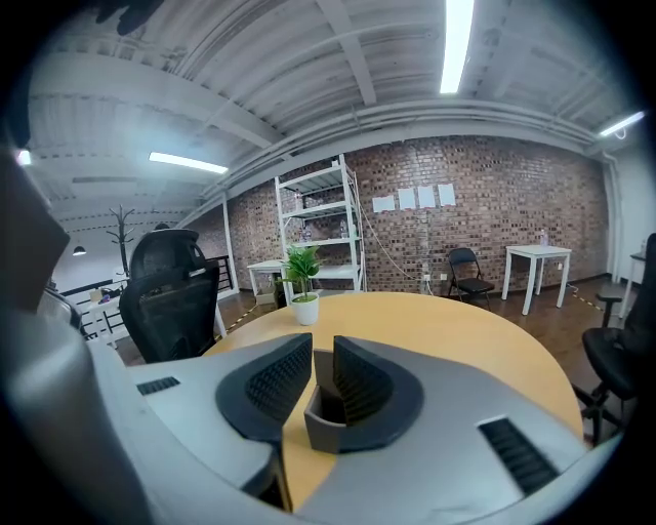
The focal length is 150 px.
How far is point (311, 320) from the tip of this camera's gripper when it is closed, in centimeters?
47.2

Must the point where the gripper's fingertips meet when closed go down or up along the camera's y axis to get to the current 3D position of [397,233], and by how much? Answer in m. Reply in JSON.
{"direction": "up", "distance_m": 0.438}

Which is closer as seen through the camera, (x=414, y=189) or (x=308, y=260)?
(x=308, y=260)

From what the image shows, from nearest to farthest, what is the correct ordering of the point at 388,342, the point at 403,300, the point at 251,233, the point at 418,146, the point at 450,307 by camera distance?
1. the point at 388,342
2. the point at 450,307
3. the point at 403,300
4. the point at 418,146
5. the point at 251,233

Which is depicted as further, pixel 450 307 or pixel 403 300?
pixel 403 300

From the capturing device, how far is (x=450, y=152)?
1509 mm

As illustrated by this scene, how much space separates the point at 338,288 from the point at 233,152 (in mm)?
3173

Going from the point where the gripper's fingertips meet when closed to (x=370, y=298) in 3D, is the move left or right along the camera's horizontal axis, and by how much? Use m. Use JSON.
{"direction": "right", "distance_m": 0.221}

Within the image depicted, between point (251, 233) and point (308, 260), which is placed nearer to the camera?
point (308, 260)

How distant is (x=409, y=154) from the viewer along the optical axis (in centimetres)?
173.8

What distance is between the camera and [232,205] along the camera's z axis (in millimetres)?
3224

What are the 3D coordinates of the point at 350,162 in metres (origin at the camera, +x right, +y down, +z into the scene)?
(0.360, -1.479, 2.076)

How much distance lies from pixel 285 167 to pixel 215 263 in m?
2.528

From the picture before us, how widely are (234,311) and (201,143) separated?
2.908 meters

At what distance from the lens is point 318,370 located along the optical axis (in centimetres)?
19.2

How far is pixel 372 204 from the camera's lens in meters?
2.068

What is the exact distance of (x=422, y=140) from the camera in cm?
162.6

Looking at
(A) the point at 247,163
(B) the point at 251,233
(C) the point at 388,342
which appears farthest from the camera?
(B) the point at 251,233

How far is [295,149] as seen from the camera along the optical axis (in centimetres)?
207.5

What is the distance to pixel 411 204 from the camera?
6.112ft

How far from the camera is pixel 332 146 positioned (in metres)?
2.105

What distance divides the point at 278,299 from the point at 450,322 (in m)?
2.455

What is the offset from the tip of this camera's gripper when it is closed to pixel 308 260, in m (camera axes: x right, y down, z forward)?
(-0.058, -0.054, 0.446)

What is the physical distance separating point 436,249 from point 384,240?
71.9 centimetres

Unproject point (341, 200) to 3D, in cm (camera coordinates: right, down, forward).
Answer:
(23.7, -91.3, 222.7)

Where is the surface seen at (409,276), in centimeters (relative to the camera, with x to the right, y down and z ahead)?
(117.6, 21.4, 202.0)

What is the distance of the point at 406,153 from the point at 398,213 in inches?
34.86
